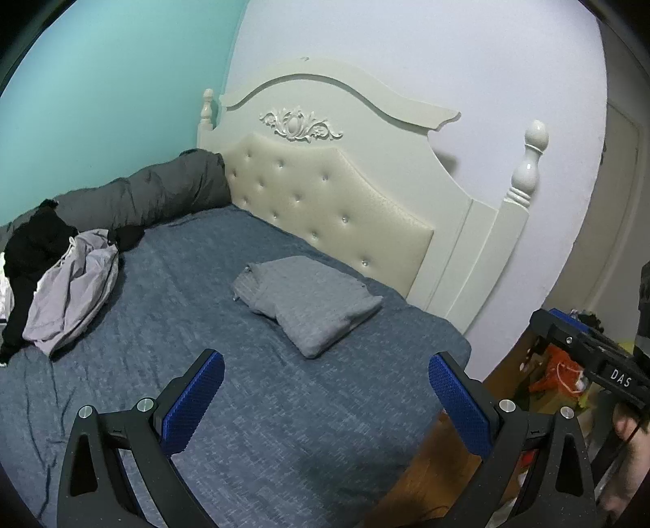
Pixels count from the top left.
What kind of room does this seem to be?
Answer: A bedroom
For this image, determine the depth of the folded grey garment at 310,303. Measure in cm. Return JSON.
Answer: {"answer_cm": 52.7}
Estimate depth: the rolled dark grey duvet at 142,195. Measure in cm. Return JSON.
Answer: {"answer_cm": 74.3}
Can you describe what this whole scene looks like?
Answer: A bed with a cream, button-tufted headboard stands in a room with one turquoise wall and one pale wall. Clothes and dark grey bedding lie on its blue-grey cover, with one grey piece of cloth set apart near the middle. Black gripper jaws with blue pads reach in from the bottom, and a hand and a second black device show at the right.
How far back is the padded headboard at 325,211 relative to the blue bed cover at 252,410, as seen by the camera, in cm? Return JSON.
Answer: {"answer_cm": 38.4}
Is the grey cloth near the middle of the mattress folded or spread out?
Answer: Folded
